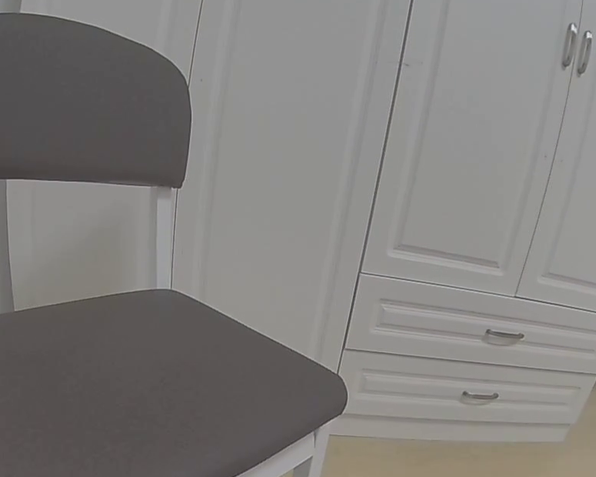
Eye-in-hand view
> Checking: how far is pixel (289, 408) from my camera right now, in inches? Number only.
13.2
> Range to pixel (553, 324), in inches? Number only.
35.3
> camera to pixel (31, 293) distance pls
Report lengths in inches. Number only.
32.4
> please estimate depth for pixel (589, 215)
Report lengths in inches. Number only.
33.6
> Which is further off, pixel (124, 186) or pixel (55, 365)?
pixel (124, 186)
> what is distance of pixel (353, 61) to the camera
Report lengths in inches. Number only.
30.6
> What's the distance between pixel (31, 293) and pixel (589, 215), in inches? Number only.
52.9
> Estimate the real-world distance between pixel (353, 61) and pixel (55, 365). Report lengths in inches. Number only.
28.6
